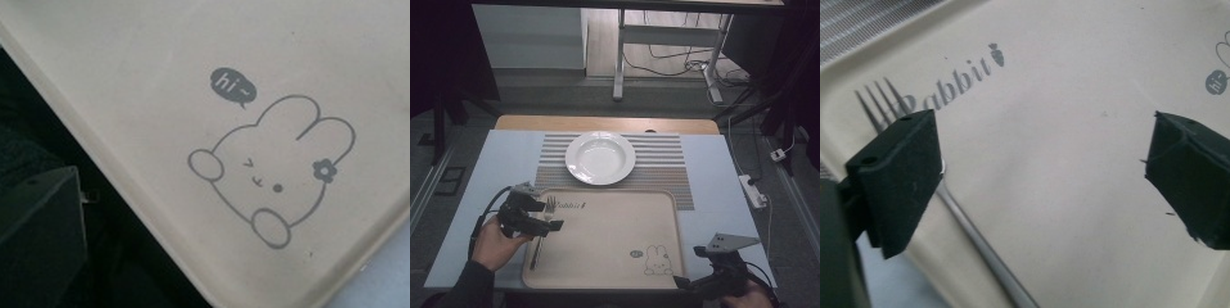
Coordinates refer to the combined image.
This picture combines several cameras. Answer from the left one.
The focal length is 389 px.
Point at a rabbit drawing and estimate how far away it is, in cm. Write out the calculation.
Location: (271, 167)
Edges: (230, 208), (322, 116)
Apparent size = √((322 − 230)² + (208 − 116)²) = 130 px
Real size ≈ 6.7 cm
Depth = focal length × real size ÷ apparent size = 389 × 6.7 ÷ 130 = 20.0 cm
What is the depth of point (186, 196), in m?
0.194
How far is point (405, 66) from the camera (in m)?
0.204
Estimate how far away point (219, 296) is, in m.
0.166
